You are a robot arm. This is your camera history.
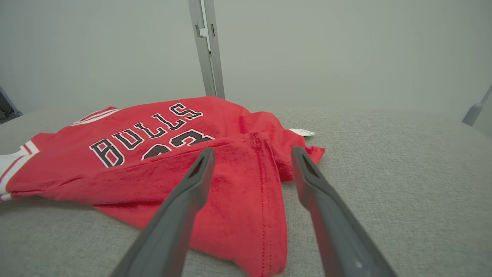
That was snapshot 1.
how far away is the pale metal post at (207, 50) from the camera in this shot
Maybe 65.3 centimetres.

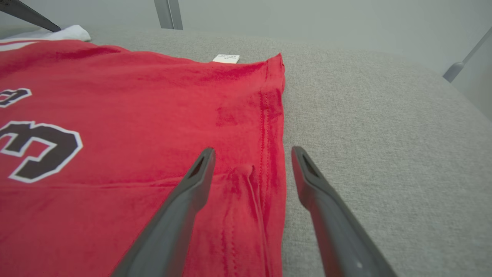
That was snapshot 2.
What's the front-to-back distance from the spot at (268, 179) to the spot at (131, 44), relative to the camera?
12.6 centimetres more distance.

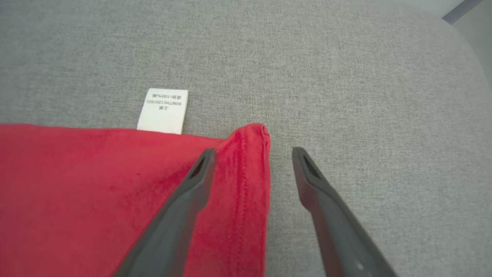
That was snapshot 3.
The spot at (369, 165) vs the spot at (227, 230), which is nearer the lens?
The spot at (227, 230), I think.

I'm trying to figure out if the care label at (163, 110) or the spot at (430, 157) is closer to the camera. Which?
The care label at (163, 110) is in front.

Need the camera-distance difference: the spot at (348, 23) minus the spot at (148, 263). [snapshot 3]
12.2 centimetres.

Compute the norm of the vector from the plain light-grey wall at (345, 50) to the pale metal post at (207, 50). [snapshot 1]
Just about 45.5 centimetres.

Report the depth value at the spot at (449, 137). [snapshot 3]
That's 16.0 centimetres.

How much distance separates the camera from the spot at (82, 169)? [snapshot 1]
Roughly 22.6 centimetres.

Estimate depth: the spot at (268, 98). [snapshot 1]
About 72.5 centimetres from the camera.

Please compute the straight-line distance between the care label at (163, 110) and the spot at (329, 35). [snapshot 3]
Just about 15.2 centimetres.

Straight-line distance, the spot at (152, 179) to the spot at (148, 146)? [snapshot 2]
Around 2.8 centimetres.

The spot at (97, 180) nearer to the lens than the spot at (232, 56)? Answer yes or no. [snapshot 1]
Yes

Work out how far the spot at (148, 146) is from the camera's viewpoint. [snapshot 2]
Looks like 13.6 centimetres.

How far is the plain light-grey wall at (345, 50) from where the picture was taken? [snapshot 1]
60.2 centimetres or so.

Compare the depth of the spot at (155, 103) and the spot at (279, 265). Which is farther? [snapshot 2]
It's the spot at (155, 103).

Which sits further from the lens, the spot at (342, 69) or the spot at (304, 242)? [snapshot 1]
It's the spot at (342, 69).

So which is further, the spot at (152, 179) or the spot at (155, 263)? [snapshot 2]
Farther: the spot at (152, 179)

